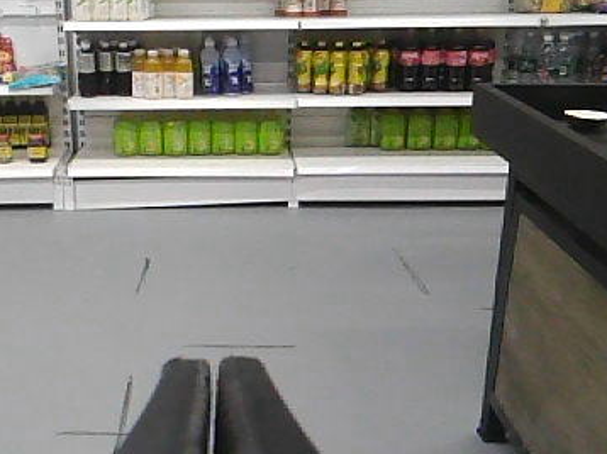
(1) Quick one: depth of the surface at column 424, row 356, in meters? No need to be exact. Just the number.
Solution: 2.11
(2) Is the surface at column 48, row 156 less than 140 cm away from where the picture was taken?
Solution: no
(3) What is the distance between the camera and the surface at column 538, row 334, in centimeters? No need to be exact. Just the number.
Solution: 151
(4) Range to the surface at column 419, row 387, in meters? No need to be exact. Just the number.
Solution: 1.99
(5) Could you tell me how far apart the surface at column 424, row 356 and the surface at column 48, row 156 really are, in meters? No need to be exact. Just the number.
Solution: 1.89
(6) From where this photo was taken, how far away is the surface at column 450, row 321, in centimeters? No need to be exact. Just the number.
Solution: 228
